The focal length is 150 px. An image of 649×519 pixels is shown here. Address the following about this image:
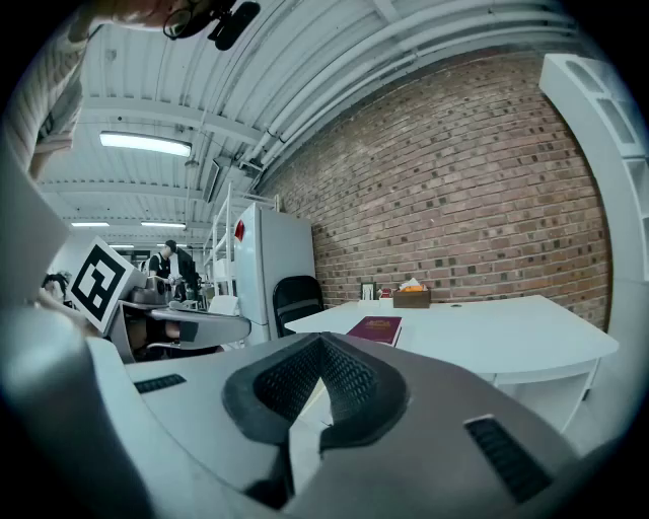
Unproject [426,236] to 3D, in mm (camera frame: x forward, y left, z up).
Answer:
(808, -610, 119)

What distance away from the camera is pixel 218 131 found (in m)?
1.30

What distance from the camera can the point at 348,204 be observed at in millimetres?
1200

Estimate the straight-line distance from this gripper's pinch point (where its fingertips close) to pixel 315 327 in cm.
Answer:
63.6

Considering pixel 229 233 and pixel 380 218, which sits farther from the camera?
pixel 229 233

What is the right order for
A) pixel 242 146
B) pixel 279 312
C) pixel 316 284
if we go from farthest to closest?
pixel 242 146, pixel 316 284, pixel 279 312

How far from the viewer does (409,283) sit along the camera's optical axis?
2.661ft

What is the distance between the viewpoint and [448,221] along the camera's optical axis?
2.346ft

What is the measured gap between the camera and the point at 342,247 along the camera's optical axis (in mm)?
1241

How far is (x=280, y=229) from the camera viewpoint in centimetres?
114.9

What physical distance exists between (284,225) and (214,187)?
2311 millimetres

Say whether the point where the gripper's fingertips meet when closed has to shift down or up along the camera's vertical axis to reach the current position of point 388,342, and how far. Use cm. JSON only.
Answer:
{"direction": "down", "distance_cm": 17.9}

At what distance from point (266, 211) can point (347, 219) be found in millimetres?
631

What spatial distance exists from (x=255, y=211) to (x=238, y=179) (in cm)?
178.9

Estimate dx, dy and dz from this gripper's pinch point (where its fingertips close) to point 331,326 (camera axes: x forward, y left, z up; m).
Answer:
(0.567, -0.043, -0.272)

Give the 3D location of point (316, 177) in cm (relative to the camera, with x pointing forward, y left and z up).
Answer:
(145.9, 6.5, 80.1)

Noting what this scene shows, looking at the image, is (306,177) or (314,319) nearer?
(314,319)

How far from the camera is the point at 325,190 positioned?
1381 millimetres

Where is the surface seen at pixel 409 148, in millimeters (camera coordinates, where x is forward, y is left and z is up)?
(838, -584, 737)

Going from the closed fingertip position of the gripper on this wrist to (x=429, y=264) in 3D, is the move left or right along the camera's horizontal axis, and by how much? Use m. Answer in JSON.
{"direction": "right", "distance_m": 0.628}

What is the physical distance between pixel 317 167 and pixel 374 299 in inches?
53.15

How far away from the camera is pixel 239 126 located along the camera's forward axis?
56.66 inches

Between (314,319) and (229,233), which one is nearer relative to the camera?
(314,319)

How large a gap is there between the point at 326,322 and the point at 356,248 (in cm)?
61.7

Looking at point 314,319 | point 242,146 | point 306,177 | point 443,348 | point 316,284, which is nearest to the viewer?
point 443,348

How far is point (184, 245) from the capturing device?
346.3 centimetres

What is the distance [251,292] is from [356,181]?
45.42 inches
